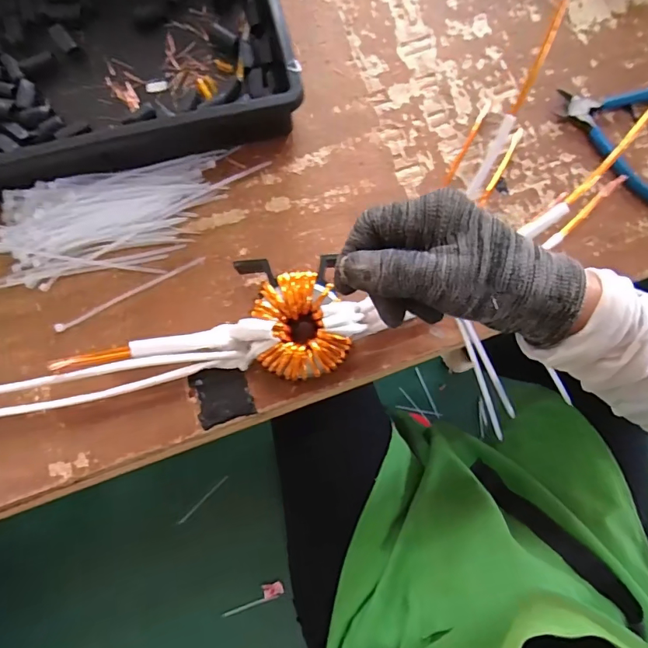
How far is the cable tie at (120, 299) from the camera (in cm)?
41.6
